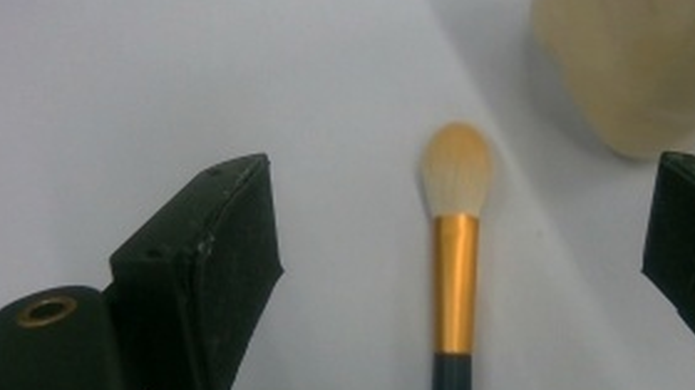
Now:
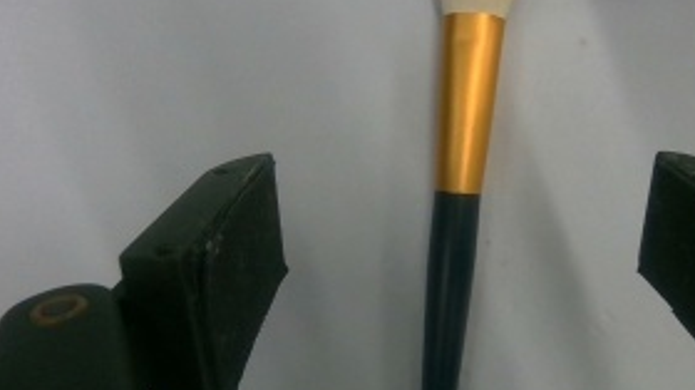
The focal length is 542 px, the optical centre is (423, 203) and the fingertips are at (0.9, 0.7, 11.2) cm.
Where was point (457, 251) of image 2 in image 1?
out of view
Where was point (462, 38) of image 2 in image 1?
[448, 233]
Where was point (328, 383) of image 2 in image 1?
out of view
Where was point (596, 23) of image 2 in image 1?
[548, 220]
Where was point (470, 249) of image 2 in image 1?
out of view
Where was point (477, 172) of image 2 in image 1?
[467, 334]
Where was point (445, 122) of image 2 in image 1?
[438, 299]
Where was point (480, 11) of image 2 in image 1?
[459, 212]
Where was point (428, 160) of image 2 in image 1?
[425, 330]
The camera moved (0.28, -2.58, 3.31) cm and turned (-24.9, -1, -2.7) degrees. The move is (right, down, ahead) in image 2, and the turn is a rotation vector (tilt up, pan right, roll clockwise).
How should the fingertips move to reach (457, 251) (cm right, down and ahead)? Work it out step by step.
In image 1: out of view, so can't triangulate
Estimated depth ≈ 14.5 cm
Right of the camera = (x − centre x) × depth / focal length = (457 − 423) × 14.5 / 542 = 0.9 cm
Down from the camera = (y − centre y) × depth / focal length = (251 − 203) × 14.5 / 542 = 1.3 cm
From the fingertips = (right, down, depth) − fingertips = (0.9, 1.3, 14.5) − (0.9, 0.7, 11.2) = (0.0, 0.6, 3.3) cm
Between the fingers? no
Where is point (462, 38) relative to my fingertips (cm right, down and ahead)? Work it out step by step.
In image 1: (448, 233)
Lens distortion: small
With the camera's turn undone = (448, 233) rotated by (24.9, 1, 2.7) degrees = (464, -12)
Parallax in y = -12 − 38 = -50 px
Pixels from centre = -12 − 203 = -215 px
Depth = (focal length × move down − pixels from centre × move ahead) / parallax = (542 × (-2.58) − (-215) × 3.31) / (-50) = (-1398.36 − (-711.65)) / (-50) = -686.71 / (-50) = 13.7 cm
Right of the camera = (x − centre x) × depth / focal length = (462 − 423) × 13.7 / 542 = 1.0 cm
Down from the camera = (y − centre y) × depth / focal length = (38 − 203) × 13.7 / 542 = -4.2 cm
From the fingertips = (right, down, depth) − fingertips = (1.0, -4.2, 13.7) − (0.9, 0.7, 11.2) = (0.1, -4.9, 2.5) cm
Between the fingers? no
